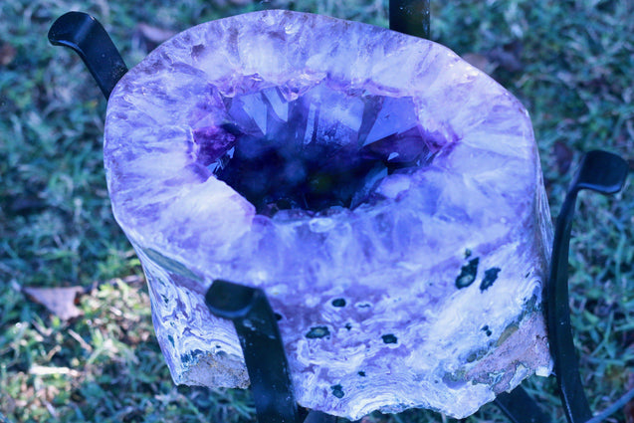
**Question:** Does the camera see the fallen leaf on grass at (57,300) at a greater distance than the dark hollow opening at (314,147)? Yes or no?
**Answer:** yes

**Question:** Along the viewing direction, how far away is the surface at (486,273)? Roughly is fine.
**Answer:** About 541 millimetres.

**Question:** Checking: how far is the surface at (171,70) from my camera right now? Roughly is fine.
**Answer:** It's roughly 613 millimetres from the lens.

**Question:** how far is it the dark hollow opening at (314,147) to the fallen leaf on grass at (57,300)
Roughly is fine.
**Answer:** roughly 277 millimetres

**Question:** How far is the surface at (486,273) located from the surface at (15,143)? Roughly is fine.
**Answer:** It's about 532 millimetres.

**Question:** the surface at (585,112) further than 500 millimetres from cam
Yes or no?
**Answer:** yes

